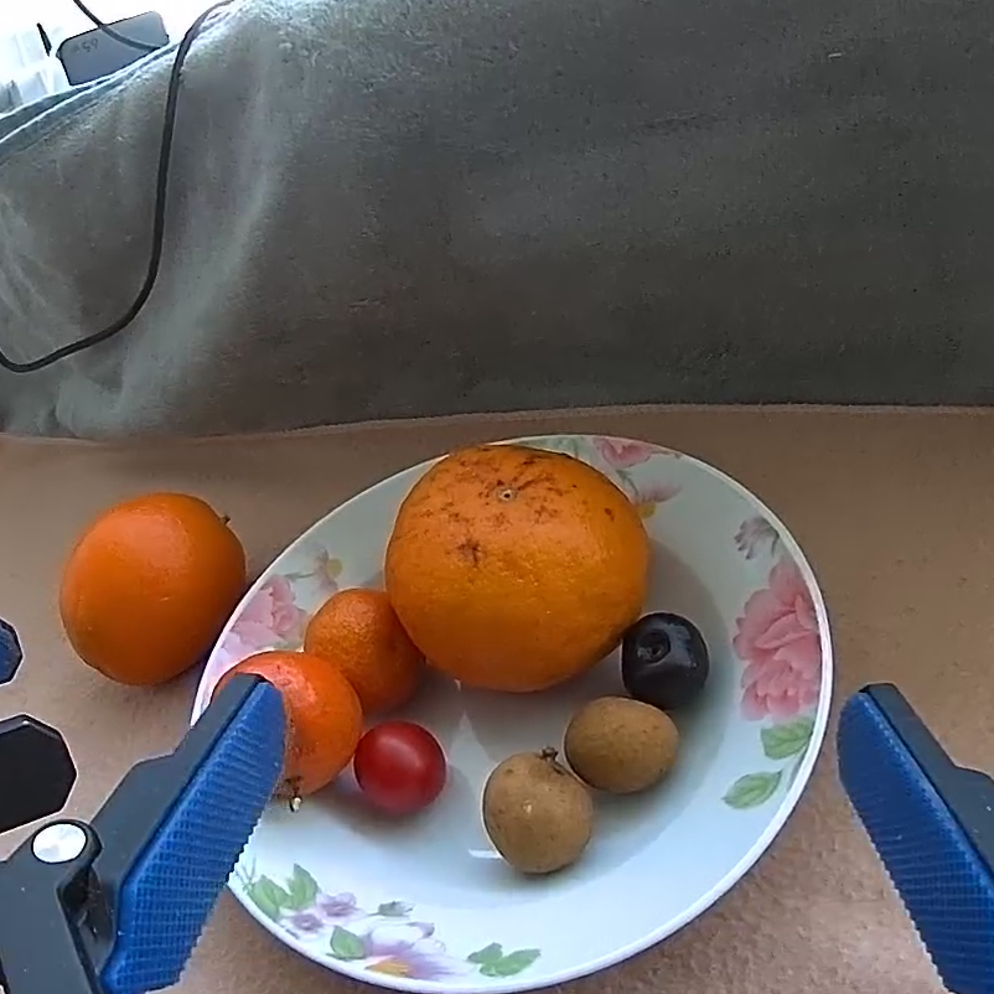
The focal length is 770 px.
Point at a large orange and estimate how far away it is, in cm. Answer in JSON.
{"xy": [513, 550], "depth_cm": 18.3}
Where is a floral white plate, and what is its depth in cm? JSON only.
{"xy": [410, 902], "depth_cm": 16.0}
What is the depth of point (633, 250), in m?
0.234
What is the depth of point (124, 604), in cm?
22.7
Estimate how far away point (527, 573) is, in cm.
18.2
